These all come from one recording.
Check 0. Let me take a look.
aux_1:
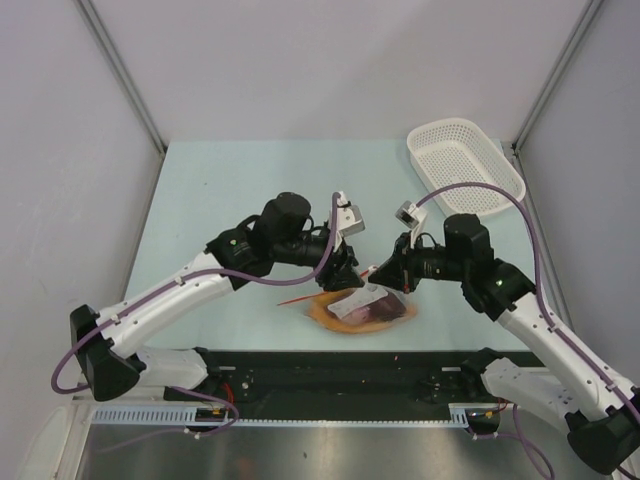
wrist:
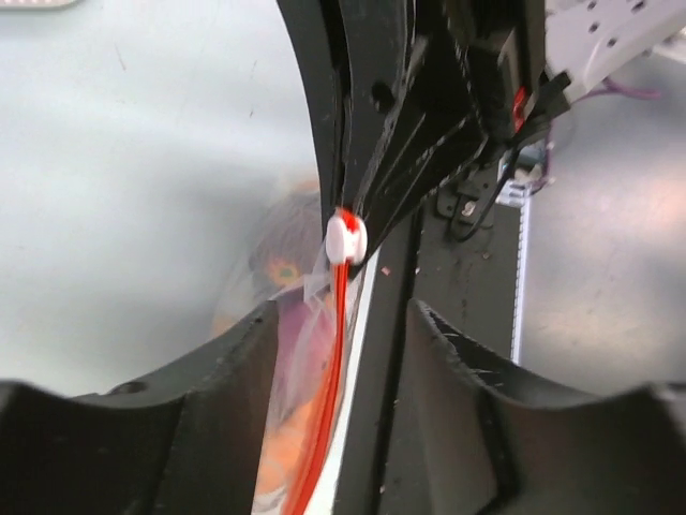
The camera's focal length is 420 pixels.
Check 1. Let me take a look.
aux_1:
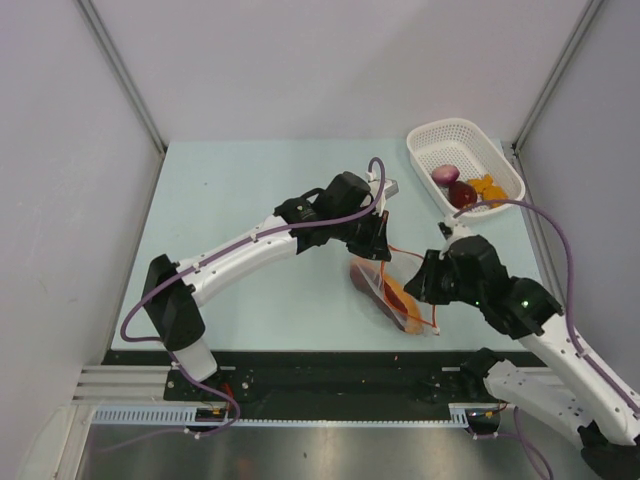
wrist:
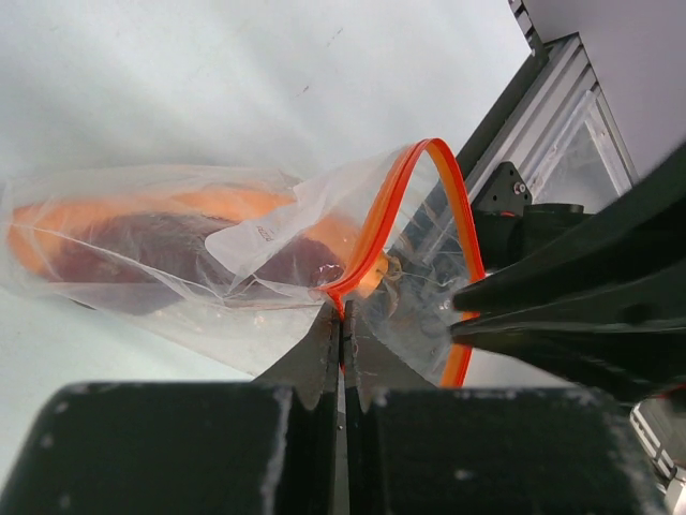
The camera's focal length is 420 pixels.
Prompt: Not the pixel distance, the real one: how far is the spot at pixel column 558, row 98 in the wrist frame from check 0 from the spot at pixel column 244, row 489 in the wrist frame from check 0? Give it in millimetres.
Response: about 359 millimetres

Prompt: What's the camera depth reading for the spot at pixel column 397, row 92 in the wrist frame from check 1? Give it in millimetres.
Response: about 408 millimetres

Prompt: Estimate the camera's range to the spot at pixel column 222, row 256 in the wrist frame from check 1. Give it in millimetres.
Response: about 305 millimetres

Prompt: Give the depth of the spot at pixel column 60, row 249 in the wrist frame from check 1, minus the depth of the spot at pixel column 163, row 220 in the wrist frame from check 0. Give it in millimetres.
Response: -126 millimetres

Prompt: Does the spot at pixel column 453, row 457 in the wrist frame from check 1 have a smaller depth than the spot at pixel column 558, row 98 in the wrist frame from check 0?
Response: yes

